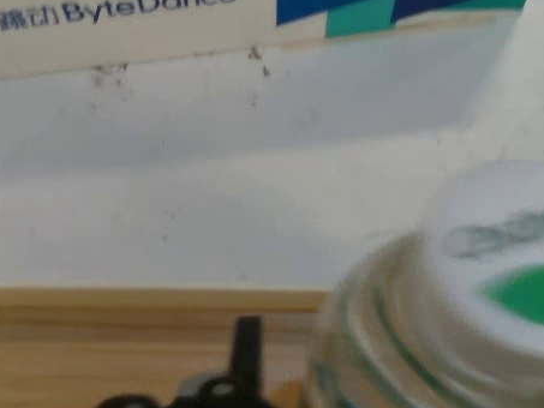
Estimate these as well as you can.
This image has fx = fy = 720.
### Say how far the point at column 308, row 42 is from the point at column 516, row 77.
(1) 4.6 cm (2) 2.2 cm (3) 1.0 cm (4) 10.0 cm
4

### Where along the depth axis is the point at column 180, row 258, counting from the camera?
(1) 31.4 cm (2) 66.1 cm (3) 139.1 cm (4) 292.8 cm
1

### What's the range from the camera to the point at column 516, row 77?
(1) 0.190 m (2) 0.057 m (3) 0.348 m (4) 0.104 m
3

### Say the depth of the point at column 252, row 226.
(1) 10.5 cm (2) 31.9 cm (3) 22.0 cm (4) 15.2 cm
2

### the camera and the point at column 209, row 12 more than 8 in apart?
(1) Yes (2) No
1

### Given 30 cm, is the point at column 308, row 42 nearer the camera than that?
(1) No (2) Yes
1

